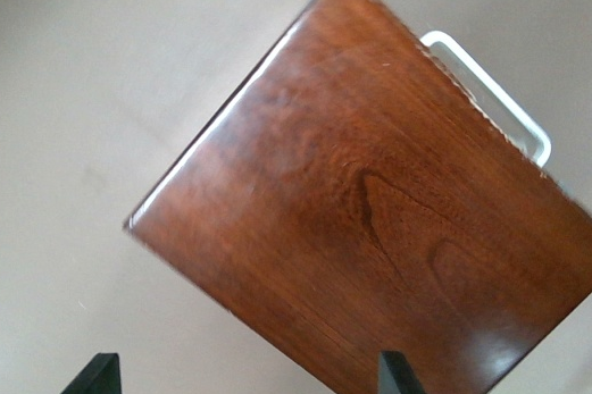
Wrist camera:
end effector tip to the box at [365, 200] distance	8.4 in.
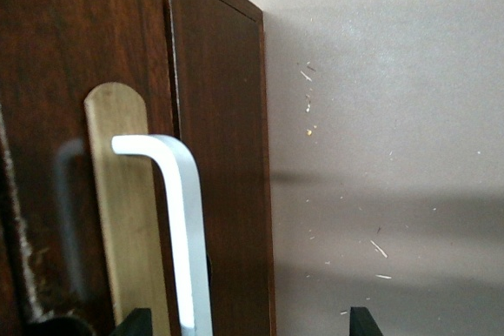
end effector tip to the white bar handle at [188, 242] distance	2.5 in.
